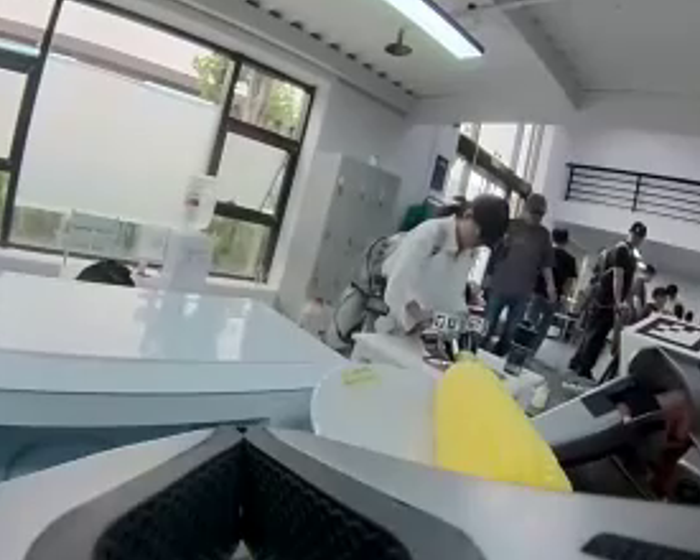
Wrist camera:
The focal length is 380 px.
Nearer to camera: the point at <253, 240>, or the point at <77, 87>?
the point at <77, 87>
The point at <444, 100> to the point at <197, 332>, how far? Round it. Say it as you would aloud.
four hundred thirty-nine centimetres
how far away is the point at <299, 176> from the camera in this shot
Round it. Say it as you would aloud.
three hundred ninety-seven centimetres
